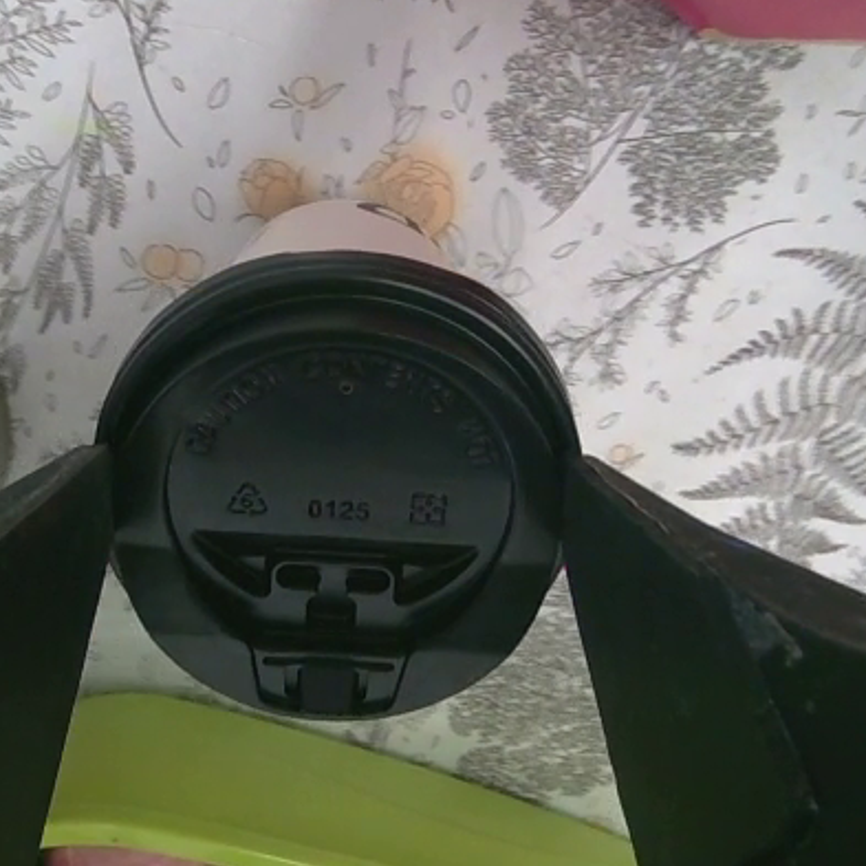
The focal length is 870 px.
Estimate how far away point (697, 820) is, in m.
0.093
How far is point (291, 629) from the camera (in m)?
0.156
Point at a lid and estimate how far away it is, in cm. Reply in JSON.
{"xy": [340, 430], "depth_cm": 14.1}
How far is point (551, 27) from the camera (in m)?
0.238
